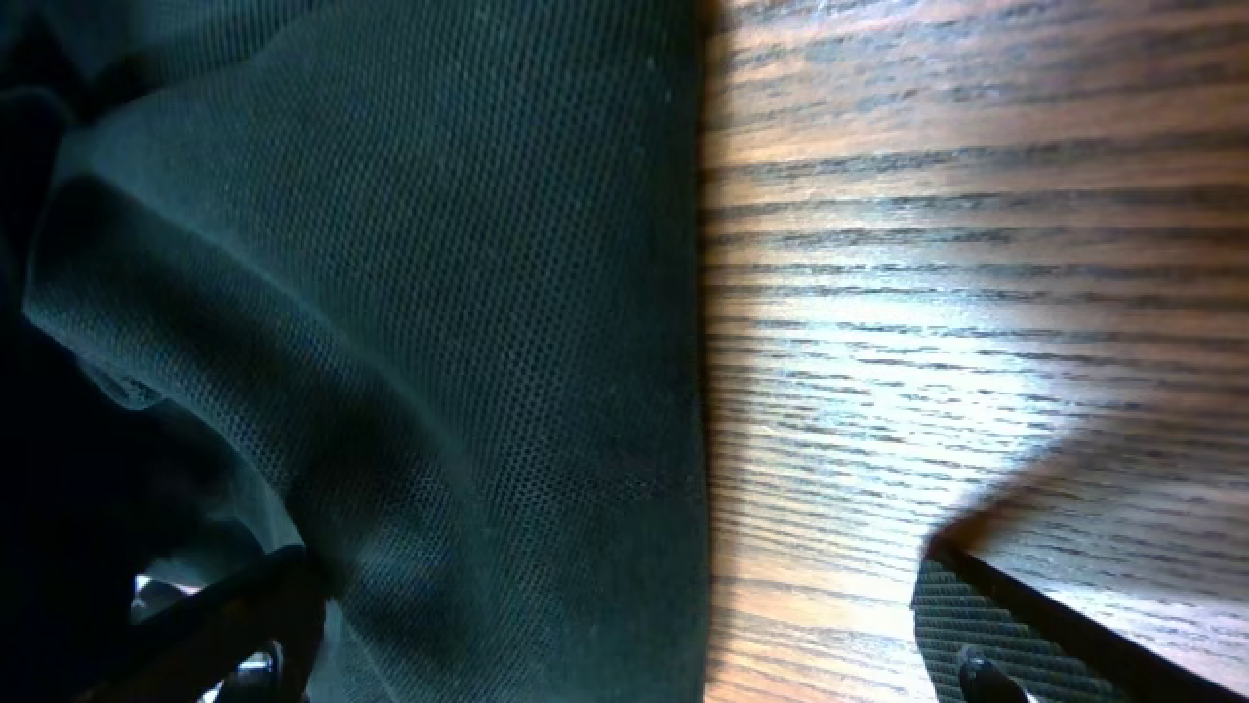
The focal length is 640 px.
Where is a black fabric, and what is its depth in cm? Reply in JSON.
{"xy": [358, 266], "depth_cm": 8.2}
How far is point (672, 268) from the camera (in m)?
0.082
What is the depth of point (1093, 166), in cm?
5.8
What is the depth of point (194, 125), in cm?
8.5
